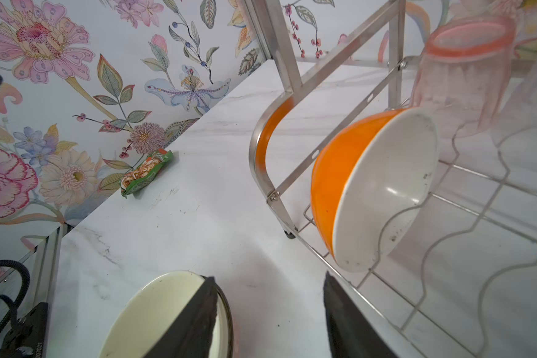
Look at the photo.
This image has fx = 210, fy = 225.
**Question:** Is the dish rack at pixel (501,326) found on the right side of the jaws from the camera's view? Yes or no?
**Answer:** yes

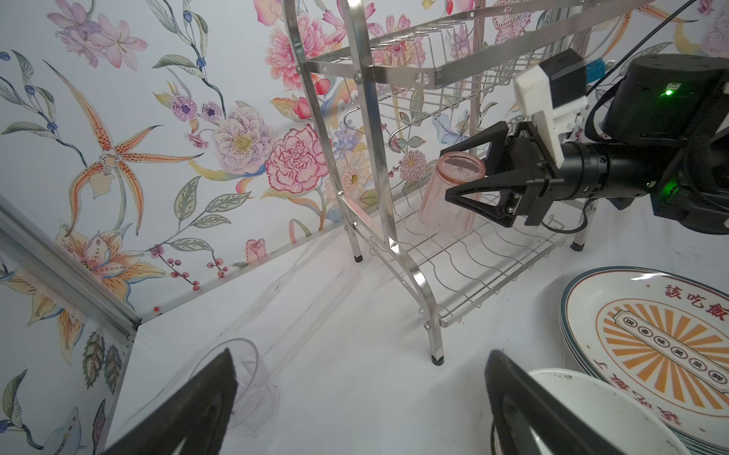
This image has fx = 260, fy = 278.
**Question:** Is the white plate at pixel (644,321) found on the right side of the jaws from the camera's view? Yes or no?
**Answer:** yes

